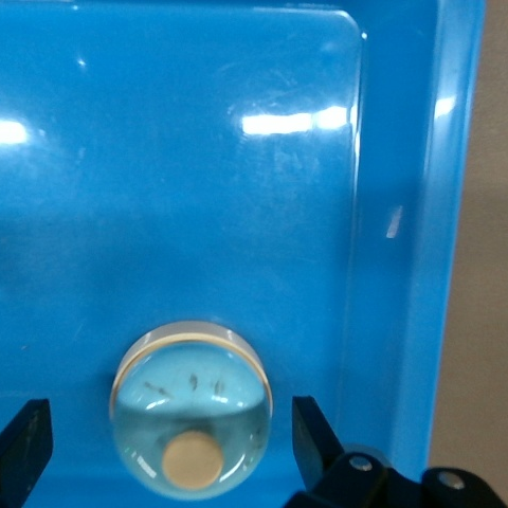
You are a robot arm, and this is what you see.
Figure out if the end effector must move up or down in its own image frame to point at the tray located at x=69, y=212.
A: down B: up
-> B
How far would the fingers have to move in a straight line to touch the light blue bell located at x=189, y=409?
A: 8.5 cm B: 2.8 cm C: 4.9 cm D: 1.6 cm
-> B
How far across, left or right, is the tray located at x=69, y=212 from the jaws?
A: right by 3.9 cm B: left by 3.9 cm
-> B
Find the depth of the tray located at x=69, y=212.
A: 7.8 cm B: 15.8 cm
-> B
